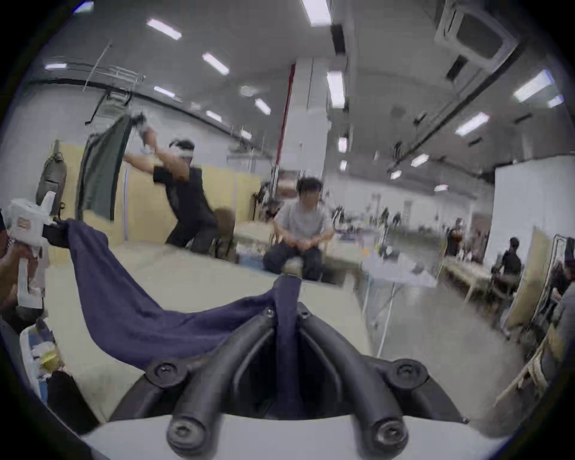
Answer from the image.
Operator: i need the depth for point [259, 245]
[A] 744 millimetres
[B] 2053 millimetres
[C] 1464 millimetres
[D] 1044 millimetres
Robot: B
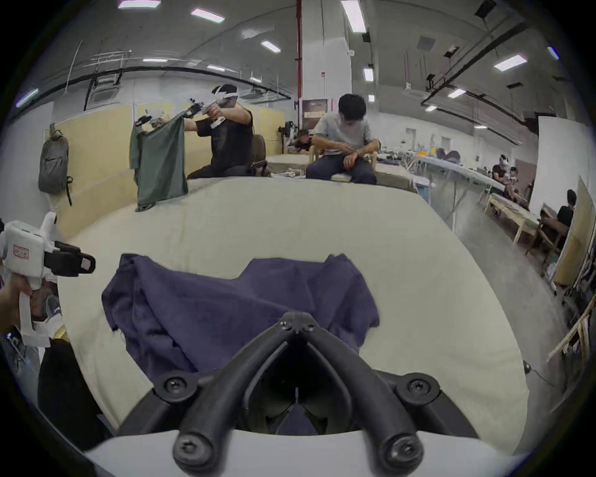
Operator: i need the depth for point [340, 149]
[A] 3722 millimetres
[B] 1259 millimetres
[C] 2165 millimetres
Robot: B
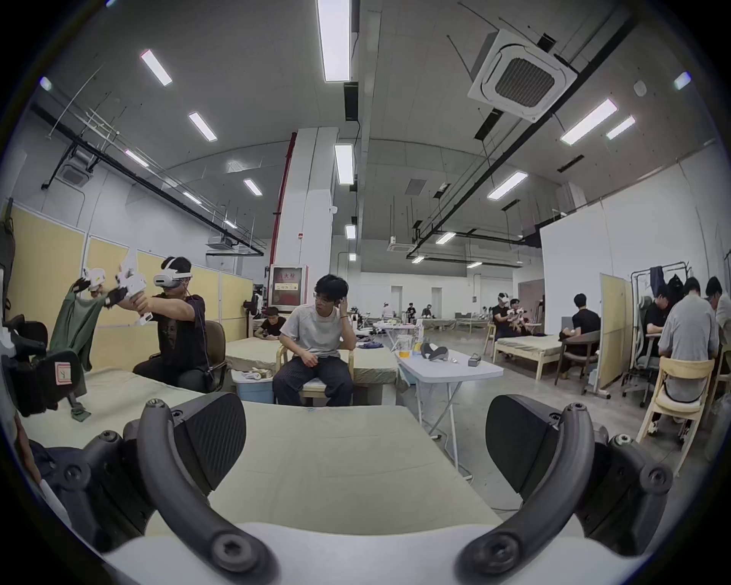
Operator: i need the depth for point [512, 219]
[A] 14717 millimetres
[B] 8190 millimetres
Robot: B
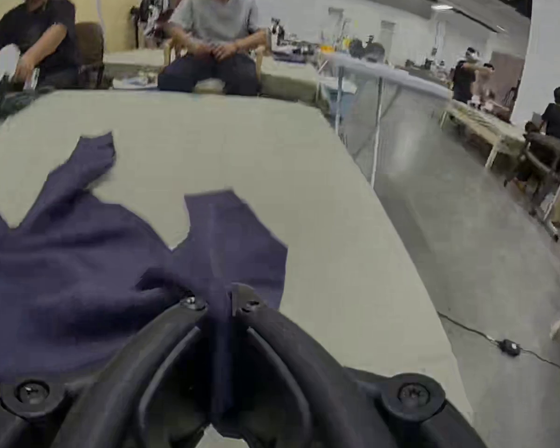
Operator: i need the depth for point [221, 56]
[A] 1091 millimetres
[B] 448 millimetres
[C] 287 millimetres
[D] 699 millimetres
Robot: A
